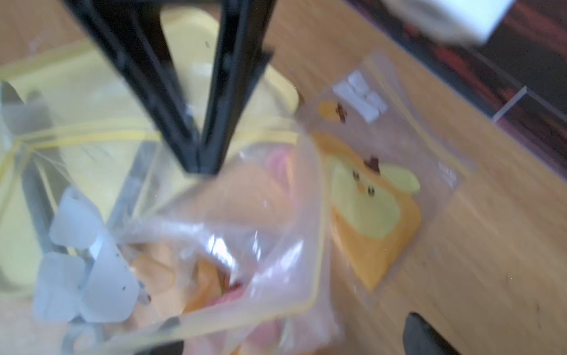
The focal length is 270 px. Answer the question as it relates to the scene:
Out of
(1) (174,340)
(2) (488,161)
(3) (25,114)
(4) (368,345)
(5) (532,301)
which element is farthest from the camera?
(2) (488,161)

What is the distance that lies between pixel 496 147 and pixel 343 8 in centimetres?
32.3

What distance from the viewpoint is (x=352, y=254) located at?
0.730 ft

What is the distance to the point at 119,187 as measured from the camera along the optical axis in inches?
9.36

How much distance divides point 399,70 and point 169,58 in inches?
14.98

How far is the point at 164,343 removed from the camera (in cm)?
8.4

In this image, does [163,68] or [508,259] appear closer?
[163,68]

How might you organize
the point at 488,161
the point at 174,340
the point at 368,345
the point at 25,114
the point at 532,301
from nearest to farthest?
1. the point at 174,340
2. the point at 368,345
3. the point at 532,301
4. the point at 25,114
5. the point at 488,161

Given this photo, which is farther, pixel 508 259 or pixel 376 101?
pixel 376 101

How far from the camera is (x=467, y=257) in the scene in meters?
0.253

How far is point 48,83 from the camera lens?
11.28 inches

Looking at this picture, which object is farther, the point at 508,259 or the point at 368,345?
the point at 508,259

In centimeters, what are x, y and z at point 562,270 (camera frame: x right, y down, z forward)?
(27.8, 8.7, 26.0)

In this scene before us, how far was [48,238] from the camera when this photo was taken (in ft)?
0.672

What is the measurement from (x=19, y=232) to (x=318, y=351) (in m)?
0.244

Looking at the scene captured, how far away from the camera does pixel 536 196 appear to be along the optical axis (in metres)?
0.307

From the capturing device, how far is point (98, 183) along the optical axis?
0.237m

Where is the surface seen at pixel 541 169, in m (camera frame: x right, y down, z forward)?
(0.328, -0.009, 0.333)

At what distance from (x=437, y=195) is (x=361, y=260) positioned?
0.129m

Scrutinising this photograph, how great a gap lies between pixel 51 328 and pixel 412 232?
289mm

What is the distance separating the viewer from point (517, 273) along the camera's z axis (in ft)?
0.826

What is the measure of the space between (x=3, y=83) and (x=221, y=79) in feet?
1.033

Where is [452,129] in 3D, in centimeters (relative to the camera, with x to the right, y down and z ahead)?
(22.2, -5.9, 34.6)
